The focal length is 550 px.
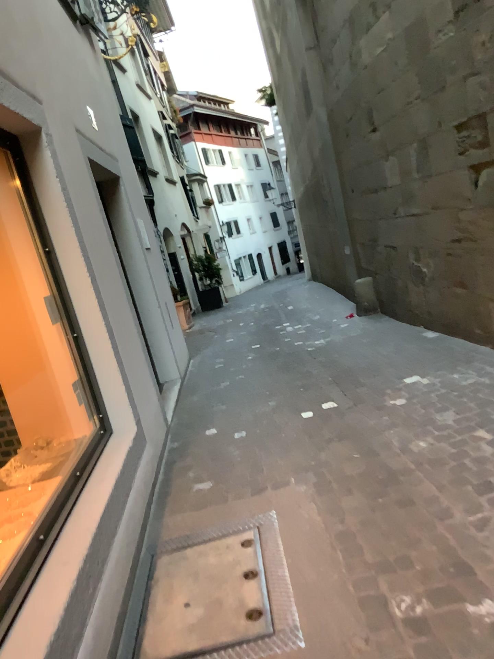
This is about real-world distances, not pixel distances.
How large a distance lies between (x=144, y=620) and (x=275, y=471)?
1148 millimetres

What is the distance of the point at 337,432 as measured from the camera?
3.35 meters

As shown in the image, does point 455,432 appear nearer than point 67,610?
No

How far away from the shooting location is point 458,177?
400 cm

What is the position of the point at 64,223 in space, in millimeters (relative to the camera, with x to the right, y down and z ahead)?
(-978, -530, 2938)

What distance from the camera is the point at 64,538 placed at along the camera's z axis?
78.1 inches

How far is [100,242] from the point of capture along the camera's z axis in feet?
11.2

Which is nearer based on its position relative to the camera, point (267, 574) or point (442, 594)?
point (442, 594)

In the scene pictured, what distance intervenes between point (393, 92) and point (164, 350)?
10.0ft

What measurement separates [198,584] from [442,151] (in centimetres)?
346

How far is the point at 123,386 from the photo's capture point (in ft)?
10.6

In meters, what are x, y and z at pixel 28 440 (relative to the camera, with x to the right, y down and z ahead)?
(-1.22, 0.66, 3.05)

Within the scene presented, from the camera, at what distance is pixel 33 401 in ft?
9.98

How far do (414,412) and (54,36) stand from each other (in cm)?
337

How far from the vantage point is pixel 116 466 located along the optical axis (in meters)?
2.60

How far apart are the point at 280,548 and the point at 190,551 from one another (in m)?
0.42

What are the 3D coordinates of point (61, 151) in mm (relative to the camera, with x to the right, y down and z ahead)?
(-1026, -950, 3039)

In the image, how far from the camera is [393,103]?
4812mm

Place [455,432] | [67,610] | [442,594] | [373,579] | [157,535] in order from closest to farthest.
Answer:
[67,610] → [442,594] → [373,579] → [157,535] → [455,432]

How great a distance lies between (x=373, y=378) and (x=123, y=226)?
240 cm

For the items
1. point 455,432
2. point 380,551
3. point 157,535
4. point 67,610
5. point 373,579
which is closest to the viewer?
point 67,610

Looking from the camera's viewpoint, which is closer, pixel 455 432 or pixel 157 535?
pixel 157 535

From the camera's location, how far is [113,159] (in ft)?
15.7
